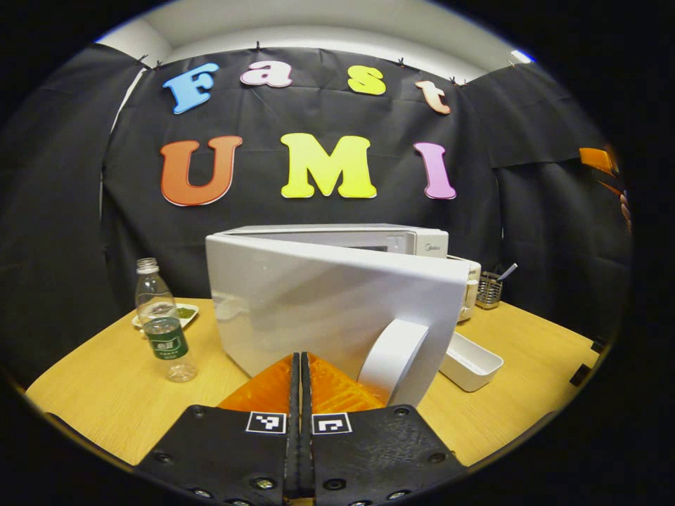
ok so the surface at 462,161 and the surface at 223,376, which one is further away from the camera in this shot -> The surface at 462,161
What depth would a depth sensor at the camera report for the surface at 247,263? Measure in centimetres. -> About 21.6 cm
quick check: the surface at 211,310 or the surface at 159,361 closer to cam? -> The surface at 159,361
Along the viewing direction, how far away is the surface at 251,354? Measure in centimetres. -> About 24.6 cm
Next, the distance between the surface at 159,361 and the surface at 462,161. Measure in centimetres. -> About 131.7 cm
